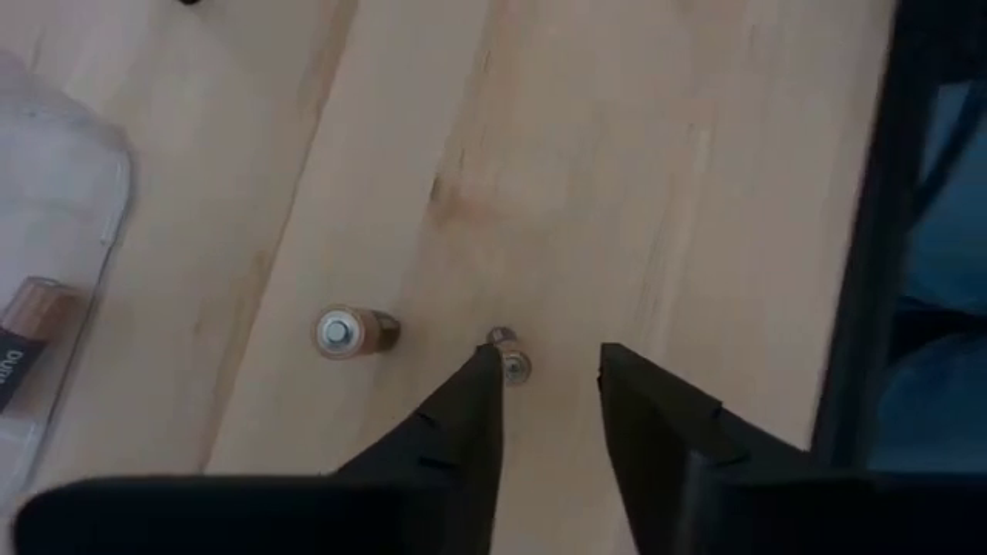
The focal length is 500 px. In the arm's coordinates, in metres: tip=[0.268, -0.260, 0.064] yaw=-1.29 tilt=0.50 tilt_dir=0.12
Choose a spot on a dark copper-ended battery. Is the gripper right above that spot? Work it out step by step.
Dark copper-ended battery: at (355, 332)
Going straight down, the gripper lands at: (512, 363)
Gap right in the picture: about -0.044 m
Gap up in the picture: about 0.009 m
Picture right, in the arm's axes = (cos(yaw), sin(yaw)) = (cos(-1.29), sin(-1.29)) = (0.277, -0.961)
Picture up, in the arm's axes = (-sin(yaw), cos(yaw)) = (0.961, 0.277)
Move = gap right * picture right + gap up * picture up = -0.044 * (0.277, -0.961) + 0.009 * (0.961, 0.277) = (-0.004, 0.045) m
New position = tip + move = (0.268, -0.260) + (-0.004, 0.045) = (0.264, -0.215) m
Distance to move = sqrt((-0.004)^2 + 0.045^2) = 0.045 m
Lined up (within 0.02 m)? 0.045 >= 0.02, so no
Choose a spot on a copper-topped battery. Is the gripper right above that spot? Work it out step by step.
Copper-topped battery: at (42, 302)
Going straight down, the gripper lands at: (512, 363)
Gap right in the picture: about -0.152 m
Gap up in the picture: about 0.019 m
Picture right, in the arm's axes = (cos(yaw), sin(yaw)) = (cos(-1.29), sin(-1.29)) = (0.277, -0.961)
Picture up, in the arm's axes = (-sin(yaw), cos(yaw)) = (0.961, 0.277)
Move = gap right * picture right + gap up * picture up = -0.152 * (0.277, -0.961) + 0.019 * (0.961, 0.277) = (-0.024, 0.151) m
New position = tip + move = (0.268, -0.260) + (-0.024, 0.151) = (0.244, -0.109) m
Distance to move = sqrt((-0.024)^2 + 0.151^2) = 0.153 m
Lined up (within 0.02 m)? 0.153 >= 0.02, so no
